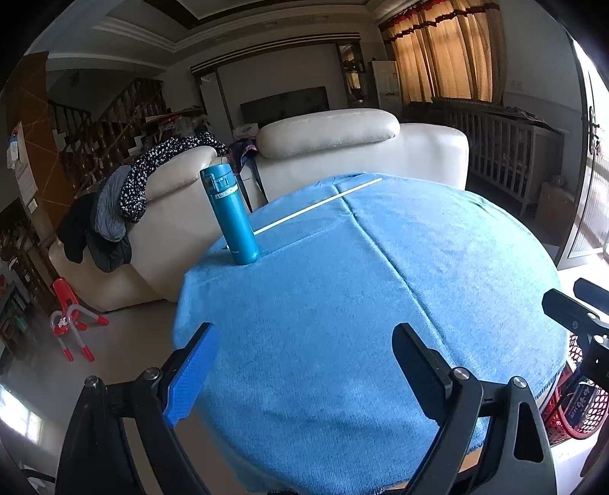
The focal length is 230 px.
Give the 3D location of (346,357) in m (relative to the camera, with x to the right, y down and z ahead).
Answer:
(0.057, 0.131, 0.297)

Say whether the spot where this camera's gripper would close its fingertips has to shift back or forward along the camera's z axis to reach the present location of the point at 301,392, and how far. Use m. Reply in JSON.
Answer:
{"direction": "forward", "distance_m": 0.136}

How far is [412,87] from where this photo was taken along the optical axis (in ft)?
9.844

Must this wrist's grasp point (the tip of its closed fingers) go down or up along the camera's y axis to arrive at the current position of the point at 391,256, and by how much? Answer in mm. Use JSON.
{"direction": "up", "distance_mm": 44}

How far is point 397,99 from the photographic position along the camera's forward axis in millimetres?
3487

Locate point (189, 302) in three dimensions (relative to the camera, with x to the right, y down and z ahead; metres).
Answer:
(-0.238, 0.086, 0.441)

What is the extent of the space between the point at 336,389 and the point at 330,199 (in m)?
0.568

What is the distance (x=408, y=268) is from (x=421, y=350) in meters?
0.352

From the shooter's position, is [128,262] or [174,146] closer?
[174,146]

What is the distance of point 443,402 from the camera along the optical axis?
0.200 ft

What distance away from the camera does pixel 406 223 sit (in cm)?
52.6

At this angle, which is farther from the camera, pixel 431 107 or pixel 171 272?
pixel 431 107

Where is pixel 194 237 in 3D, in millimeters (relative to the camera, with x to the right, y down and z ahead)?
(-470, -103, 921)

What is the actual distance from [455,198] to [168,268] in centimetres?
124.3

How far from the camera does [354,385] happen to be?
26.1 cm

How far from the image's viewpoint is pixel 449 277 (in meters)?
0.364

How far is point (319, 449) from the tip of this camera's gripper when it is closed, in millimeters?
193

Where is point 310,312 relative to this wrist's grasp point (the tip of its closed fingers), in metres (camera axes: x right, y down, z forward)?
(0.010, 0.048, 0.242)

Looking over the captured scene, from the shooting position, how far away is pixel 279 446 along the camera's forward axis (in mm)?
211

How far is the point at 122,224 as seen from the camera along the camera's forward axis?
758mm

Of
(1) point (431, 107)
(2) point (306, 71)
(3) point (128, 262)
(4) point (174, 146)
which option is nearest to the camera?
(4) point (174, 146)

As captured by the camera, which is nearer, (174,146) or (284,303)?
(284,303)

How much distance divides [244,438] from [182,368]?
0.230 meters

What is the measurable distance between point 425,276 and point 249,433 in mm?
374

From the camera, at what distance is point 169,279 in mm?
1090

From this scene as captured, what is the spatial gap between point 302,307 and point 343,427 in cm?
21.0

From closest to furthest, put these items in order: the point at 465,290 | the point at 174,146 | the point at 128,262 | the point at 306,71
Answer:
the point at 465,290, the point at 174,146, the point at 128,262, the point at 306,71
